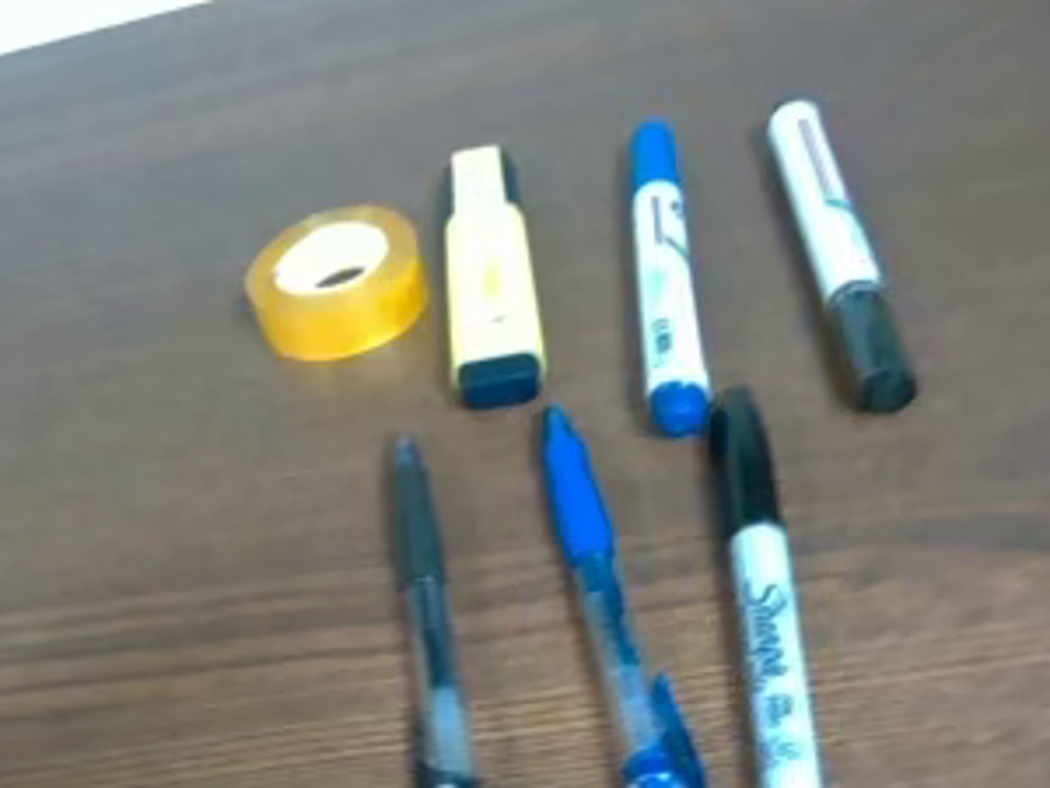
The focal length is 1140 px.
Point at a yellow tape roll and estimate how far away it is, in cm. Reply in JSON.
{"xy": [337, 274], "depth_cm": 35.9}
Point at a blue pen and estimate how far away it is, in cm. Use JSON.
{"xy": [663, 779], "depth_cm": 22.9}
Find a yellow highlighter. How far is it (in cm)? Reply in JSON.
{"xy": [484, 236], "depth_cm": 35.6}
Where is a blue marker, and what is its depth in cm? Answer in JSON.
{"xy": [680, 390], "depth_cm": 29.4}
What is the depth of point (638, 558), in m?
0.278
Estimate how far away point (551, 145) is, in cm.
40.9
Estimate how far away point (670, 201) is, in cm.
34.7
